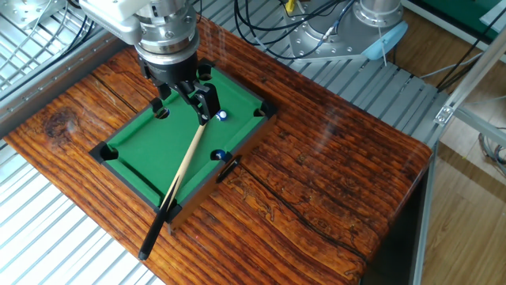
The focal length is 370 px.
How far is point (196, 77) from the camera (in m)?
0.55
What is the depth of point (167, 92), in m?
0.66
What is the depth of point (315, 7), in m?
0.94
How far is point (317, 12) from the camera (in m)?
0.95
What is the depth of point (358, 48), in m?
0.91
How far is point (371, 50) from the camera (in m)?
0.88
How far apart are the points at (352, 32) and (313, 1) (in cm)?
13.8
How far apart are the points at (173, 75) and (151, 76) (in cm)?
12.0
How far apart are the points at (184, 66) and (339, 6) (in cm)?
54.4
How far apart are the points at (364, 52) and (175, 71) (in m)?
0.56
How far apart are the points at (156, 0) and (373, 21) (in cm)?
57.4
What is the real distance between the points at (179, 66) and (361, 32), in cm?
52.7
